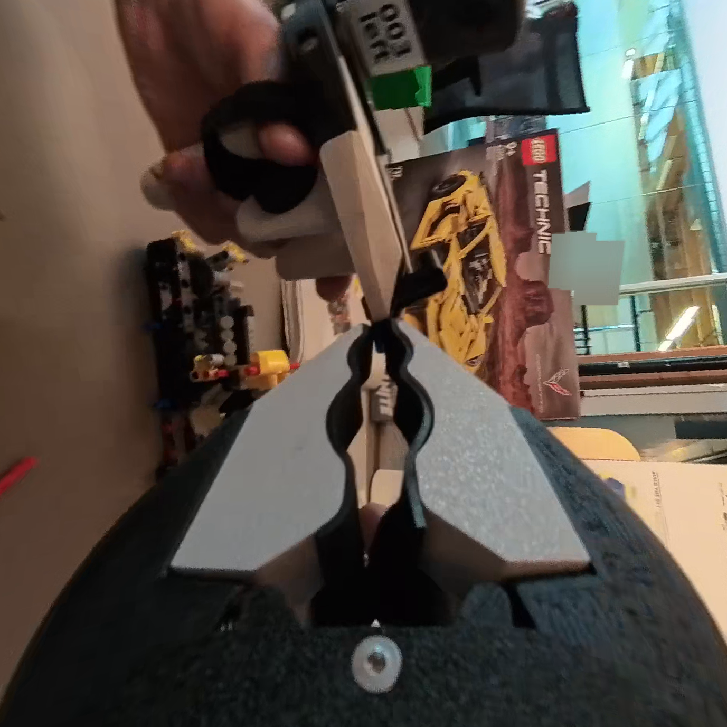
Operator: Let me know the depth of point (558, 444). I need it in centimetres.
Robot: 8.4 centimetres.
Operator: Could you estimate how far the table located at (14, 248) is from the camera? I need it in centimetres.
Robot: 20.8 centimetres.
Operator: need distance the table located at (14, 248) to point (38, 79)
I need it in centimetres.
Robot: 9.0 centimetres.
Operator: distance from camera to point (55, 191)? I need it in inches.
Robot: 8.9 inches.
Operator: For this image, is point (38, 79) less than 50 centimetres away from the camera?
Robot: Yes.
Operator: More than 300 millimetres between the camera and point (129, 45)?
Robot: No.
